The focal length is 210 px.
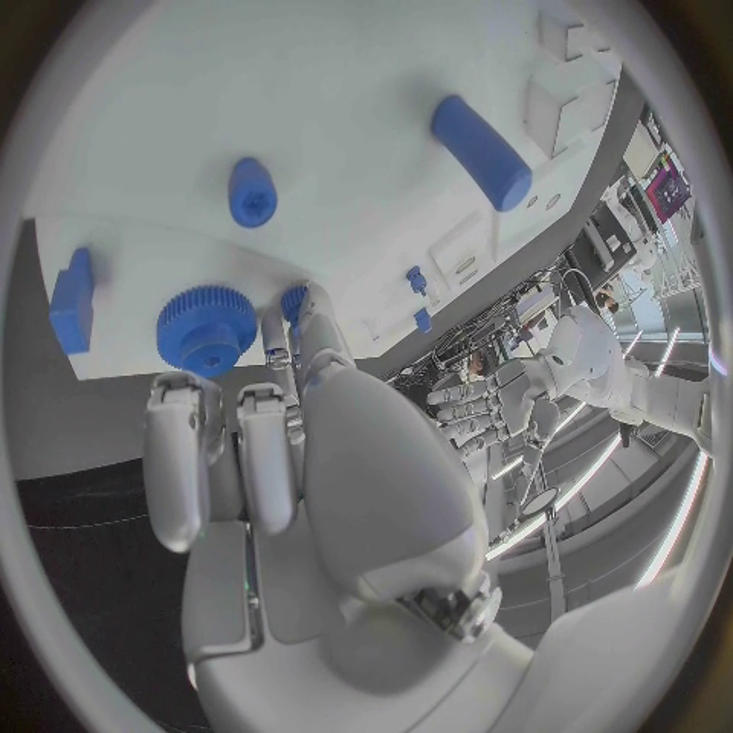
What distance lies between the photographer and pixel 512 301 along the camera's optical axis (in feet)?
1.803

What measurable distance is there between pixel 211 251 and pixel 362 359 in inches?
11.16

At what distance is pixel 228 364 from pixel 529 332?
1.162 meters

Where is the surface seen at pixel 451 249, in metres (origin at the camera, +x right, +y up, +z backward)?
(0.074, 0.077, -0.149)

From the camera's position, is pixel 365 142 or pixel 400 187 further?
pixel 400 187

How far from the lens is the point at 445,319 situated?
0.402 meters

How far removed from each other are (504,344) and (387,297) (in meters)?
1.185

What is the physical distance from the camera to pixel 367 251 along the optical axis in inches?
4.51

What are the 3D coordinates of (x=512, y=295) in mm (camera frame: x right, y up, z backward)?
(490, 184, -545)

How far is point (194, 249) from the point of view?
0.064m

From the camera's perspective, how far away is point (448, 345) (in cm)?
64.4

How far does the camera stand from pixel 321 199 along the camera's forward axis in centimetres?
6.7

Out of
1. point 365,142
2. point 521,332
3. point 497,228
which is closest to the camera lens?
point 365,142

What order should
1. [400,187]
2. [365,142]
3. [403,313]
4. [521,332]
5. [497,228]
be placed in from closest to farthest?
[365,142] < [400,187] < [497,228] < [403,313] < [521,332]

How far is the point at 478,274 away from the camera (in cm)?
23.3

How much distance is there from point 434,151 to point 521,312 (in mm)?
949

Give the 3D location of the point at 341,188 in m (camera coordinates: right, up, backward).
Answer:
(-0.007, 0.053, -0.066)

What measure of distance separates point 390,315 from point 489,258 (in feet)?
0.440

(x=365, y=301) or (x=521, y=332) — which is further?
(x=521, y=332)

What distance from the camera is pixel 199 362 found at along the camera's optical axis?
3.83 inches

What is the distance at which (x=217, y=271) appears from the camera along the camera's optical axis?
81mm

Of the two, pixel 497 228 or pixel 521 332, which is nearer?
pixel 497 228

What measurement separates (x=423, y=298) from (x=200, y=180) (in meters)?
0.232
